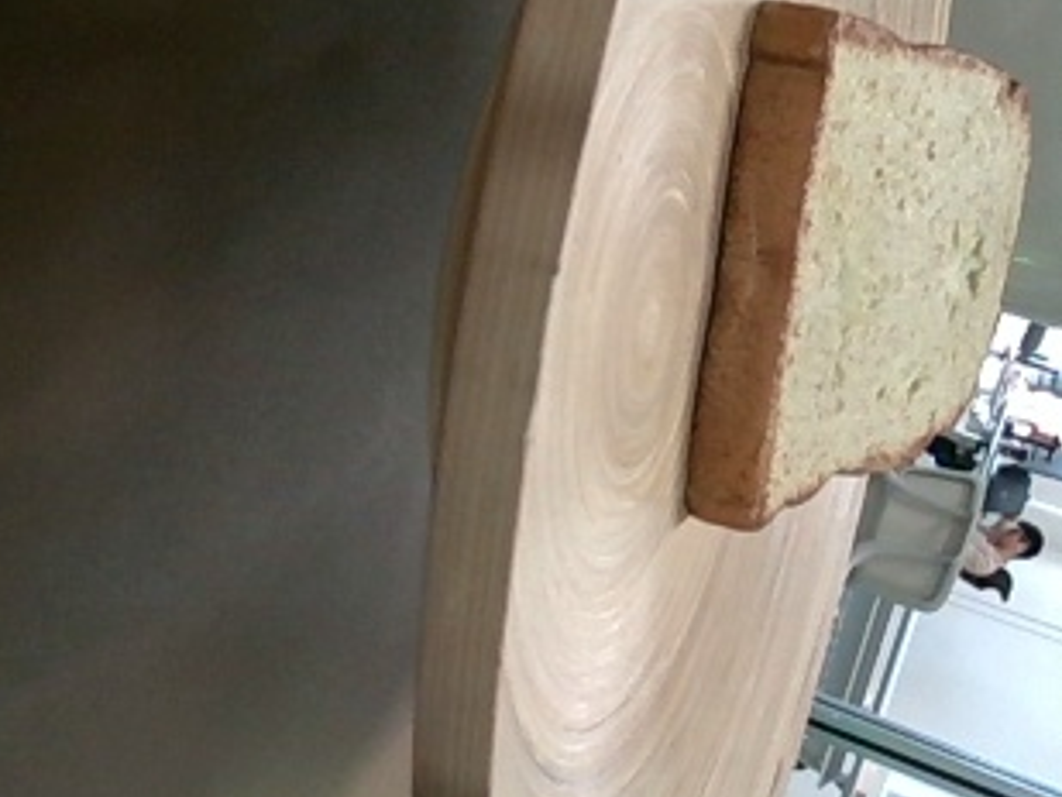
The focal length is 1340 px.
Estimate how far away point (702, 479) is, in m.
0.232
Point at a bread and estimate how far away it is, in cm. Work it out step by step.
Location: (885, 146)
Edges: (832, 476), (897, 37)
Size in the image = √((897 − 832)² + (476 − 37)²) = 444 px
Real size ≈ 8.0 cm
Depth = focal length × real size / size in the image = 1340 × 8.0 / 444 = 24.1 cm
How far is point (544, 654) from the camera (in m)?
0.198
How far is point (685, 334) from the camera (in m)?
0.218
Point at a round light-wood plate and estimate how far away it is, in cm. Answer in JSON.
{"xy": [623, 650], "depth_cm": 22.8}
